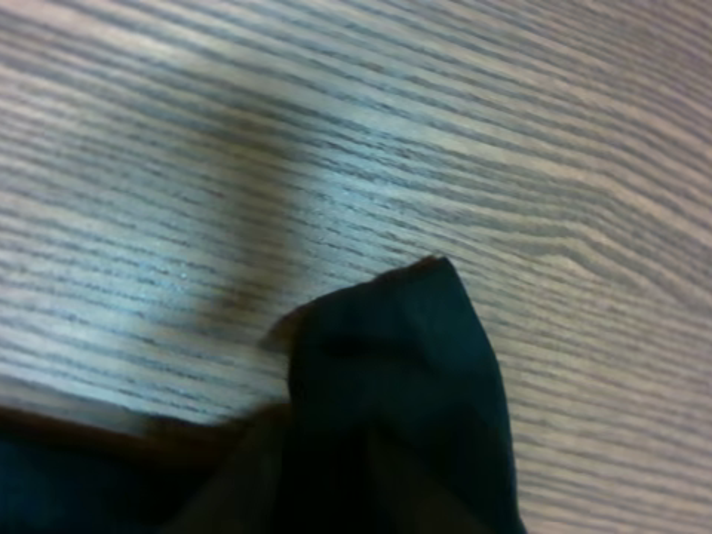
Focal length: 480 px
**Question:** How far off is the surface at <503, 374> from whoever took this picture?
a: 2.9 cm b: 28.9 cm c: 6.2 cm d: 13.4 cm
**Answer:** d

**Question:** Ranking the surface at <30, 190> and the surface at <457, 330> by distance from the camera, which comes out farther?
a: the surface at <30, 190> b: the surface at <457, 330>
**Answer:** b

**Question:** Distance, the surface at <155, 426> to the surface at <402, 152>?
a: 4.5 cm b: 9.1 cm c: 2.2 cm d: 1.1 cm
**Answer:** b

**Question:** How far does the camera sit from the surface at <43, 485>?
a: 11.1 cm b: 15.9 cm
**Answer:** a

